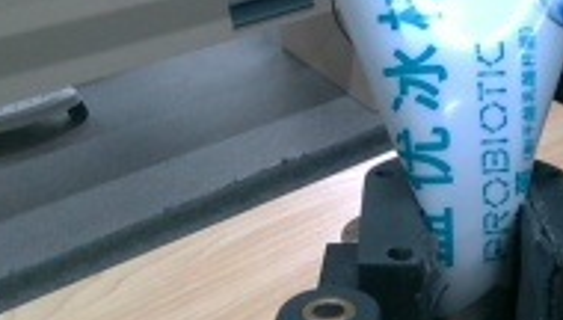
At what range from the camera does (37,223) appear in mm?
1574

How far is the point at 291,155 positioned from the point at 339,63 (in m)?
0.351

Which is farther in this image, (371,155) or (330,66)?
(330,66)

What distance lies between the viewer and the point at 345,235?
46.7 cm

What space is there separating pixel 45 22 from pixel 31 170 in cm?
55.8

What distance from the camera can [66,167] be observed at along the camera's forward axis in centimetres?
175.6

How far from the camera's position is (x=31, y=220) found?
1585mm

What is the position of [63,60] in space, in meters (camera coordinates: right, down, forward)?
(-0.423, -0.197, 1.382)

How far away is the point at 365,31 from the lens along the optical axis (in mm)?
79

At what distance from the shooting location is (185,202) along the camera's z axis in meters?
1.546

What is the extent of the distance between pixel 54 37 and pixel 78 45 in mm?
45

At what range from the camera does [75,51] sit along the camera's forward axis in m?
1.381

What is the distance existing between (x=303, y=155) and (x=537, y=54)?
1.558 metres

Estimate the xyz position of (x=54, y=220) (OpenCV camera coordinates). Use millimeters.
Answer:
(-502, 139, 1570)

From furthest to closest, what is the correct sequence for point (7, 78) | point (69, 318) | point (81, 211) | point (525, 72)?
point (81, 211) → point (7, 78) → point (69, 318) → point (525, 72)

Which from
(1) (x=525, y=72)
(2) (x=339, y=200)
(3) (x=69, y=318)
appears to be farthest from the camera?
(2) (x=339, y=200)

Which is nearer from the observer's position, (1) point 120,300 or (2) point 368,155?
(1) point 120,300

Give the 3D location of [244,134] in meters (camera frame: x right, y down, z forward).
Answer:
(-0.089, -0.066, 1.754)

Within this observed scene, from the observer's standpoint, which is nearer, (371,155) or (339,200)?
(339,200)

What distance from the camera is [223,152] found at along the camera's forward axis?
1.696m

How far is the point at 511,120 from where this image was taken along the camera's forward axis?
0.078m

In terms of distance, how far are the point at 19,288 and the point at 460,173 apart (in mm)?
1459

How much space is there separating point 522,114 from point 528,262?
0.79 inches
